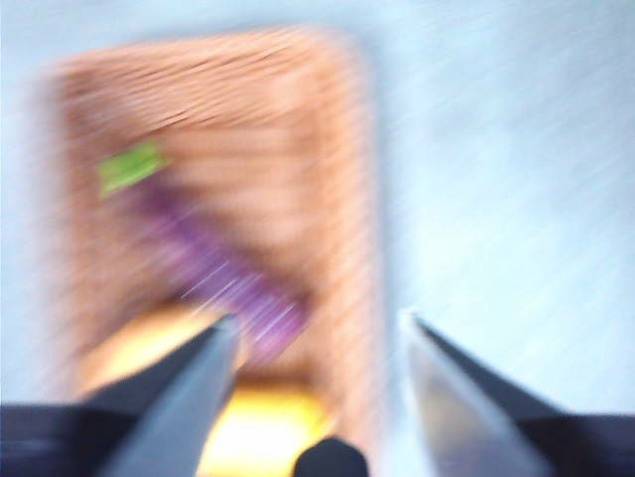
From the fingertips, the distance to the basket at (327,179) comes to 7in.
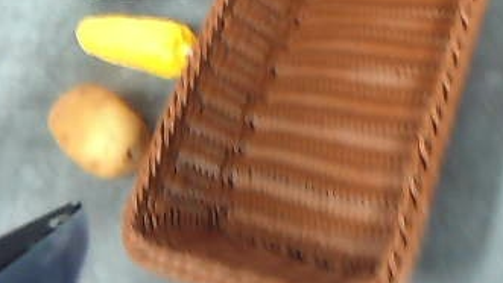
From the fingertips, the distance to the tan potato comes to 16in.
